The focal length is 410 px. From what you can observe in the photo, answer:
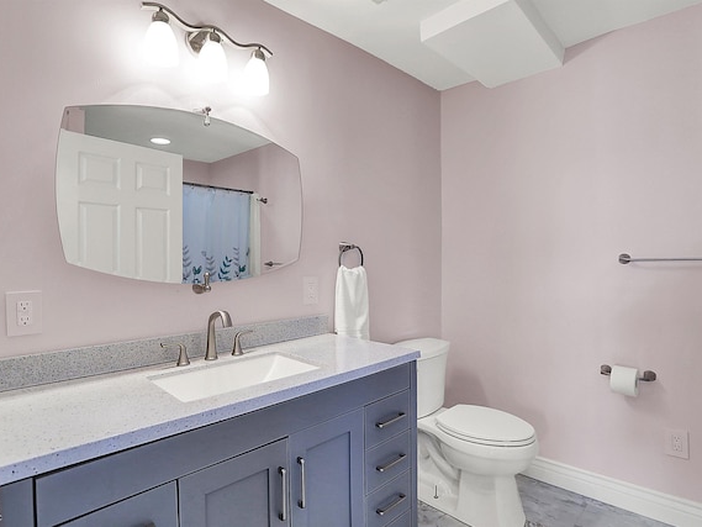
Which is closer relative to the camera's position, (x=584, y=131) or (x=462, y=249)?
(x=584, y=131)

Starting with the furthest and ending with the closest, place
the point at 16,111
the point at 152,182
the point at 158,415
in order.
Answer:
1. the point at 152,182
2. the point at 16,111
3. the point at 158,415

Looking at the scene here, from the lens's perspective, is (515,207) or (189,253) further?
(515,207)

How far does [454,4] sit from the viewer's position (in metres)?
1.79

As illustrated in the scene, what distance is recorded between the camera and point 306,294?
1923mm

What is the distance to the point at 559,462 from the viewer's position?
7.27 feet

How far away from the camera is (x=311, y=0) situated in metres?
1.77

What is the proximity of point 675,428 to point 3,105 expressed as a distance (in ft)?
9.33

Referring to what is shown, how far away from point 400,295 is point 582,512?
1394 mm

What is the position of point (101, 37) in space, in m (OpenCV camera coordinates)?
(-0.80, -0.73, 1.33)

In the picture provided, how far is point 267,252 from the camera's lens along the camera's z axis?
1750 millimetres

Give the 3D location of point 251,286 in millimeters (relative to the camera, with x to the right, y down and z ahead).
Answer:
(-416, 98, 1716)

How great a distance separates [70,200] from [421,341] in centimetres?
173

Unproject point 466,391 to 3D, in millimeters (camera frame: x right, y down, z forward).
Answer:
(737, 814, 2587)

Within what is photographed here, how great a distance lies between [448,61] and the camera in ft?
7.38

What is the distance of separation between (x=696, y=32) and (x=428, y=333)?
2.00 m

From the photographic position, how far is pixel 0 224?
116 cm

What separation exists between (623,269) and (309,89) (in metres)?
1.78

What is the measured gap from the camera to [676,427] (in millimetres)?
1871

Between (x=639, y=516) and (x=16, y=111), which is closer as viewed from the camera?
(x=16, y=111)

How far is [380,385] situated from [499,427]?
2.61 feet

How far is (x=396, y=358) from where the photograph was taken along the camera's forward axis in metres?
1.44

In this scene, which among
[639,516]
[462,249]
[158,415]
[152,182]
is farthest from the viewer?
[462,249]
